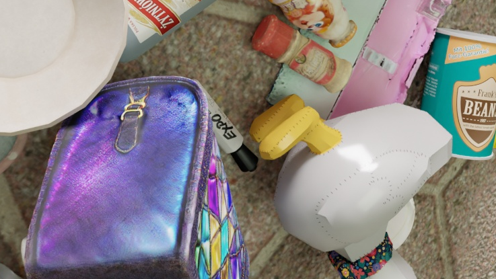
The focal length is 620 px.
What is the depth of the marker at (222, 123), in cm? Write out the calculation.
Opposite edges: (199, 83), (258, 162)
True span across the view ≈ 10.2 cm
Apparent span = √((258 − 199)² + (162 − 83)²) = 99 px
Distance = focal length × true span ÷ apparent span = 620 × 10.2 ÷ 99 = 63.9 cm
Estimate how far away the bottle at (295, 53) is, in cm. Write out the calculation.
Opposite edges: (256, 28), (348, 80)
True span across the view ≈ 11.2 cm
Apparent span = √((348 − 256)² + (80 − 28)²) = 106 px
Distance = focal length × true span ÷ apparent span = 620 × 11.2 ÷ 106 = 65.5 cm
